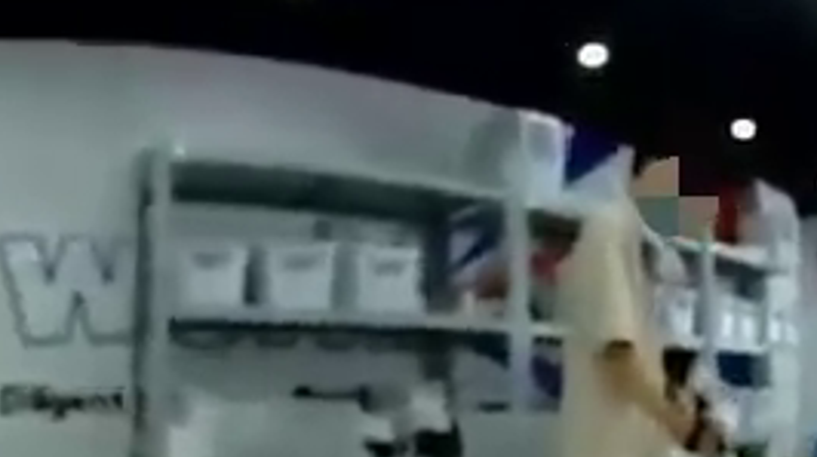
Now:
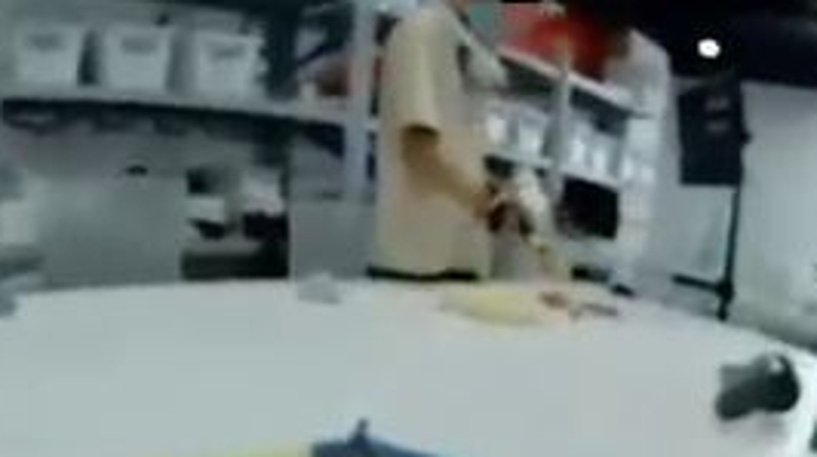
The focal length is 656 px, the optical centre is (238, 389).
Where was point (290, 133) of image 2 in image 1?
[451, 342]
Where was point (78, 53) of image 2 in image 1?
[242, 272]
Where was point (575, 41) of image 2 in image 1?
[709, 207]
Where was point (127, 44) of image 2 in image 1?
[290, 261]
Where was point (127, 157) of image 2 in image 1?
[292, 376]
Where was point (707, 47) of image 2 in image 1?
out of view
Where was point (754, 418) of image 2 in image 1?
out of view
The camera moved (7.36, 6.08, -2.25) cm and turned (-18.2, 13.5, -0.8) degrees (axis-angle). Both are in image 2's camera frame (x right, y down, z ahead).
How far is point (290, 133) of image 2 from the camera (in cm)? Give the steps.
Match in image 1: (451, 342)
Lens distortion: too large to triangulate
Estimated depth ~ 317.3 cm
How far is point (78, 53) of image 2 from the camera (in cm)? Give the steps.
Match in image 1: (242, 272)
Lens distortion: too large to triangulate
Estimated depth ~ 205.8 cm
